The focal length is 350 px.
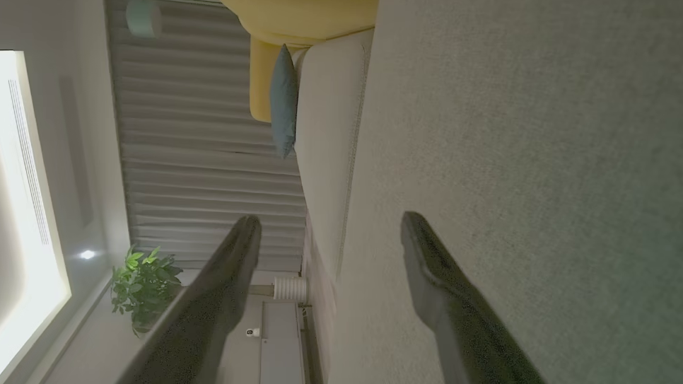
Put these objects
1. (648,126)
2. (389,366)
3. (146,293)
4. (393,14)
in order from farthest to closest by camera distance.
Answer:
(146,293), (393,14), (389,366), (648,126)

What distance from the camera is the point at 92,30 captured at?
10.404 feet

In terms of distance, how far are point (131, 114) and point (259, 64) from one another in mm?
1798

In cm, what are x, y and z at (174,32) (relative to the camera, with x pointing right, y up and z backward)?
(-165.5, 158.2, -337.9)

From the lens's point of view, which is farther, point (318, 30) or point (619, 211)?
point (318, 30)

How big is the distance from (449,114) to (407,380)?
0.188 metres

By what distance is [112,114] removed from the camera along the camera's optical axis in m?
3.466

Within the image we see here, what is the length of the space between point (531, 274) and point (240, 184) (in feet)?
13.394

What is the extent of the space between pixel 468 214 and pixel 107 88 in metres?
4.140

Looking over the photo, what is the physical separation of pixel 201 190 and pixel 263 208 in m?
0.746

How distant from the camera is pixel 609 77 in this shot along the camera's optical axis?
0.121 metres

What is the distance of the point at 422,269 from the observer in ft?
0.285

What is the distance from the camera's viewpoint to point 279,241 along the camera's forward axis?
436.5cm

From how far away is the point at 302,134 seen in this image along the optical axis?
128.2 centimetres

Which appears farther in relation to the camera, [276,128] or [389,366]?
[276,128]

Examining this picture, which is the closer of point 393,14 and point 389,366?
point 389,366

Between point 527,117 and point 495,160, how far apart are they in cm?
2.6

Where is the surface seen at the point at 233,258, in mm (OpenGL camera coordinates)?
(-27, -17, -87)

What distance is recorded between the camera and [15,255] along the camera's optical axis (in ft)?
9.103

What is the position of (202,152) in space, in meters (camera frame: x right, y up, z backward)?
(-1.556, 0.443, -3.829)

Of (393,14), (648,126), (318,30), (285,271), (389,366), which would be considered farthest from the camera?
(285,271)

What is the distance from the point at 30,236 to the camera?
9.702 ft

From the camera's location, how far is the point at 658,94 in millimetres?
106
